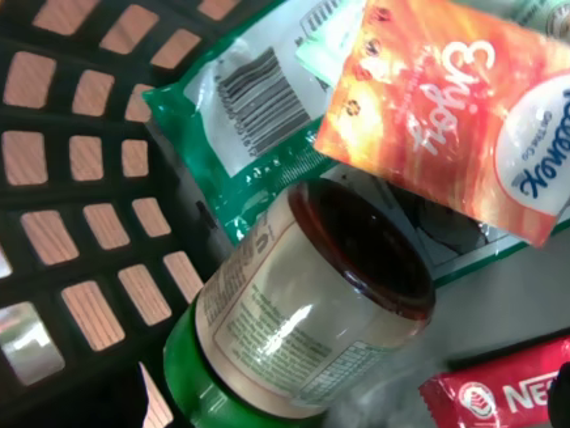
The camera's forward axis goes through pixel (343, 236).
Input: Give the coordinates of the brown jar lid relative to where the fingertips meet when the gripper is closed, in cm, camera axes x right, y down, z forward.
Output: [0.6, -3.2, 4.1]
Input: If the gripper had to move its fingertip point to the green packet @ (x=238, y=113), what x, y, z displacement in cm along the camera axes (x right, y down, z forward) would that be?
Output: [-4.4, -8.6, 8.6]
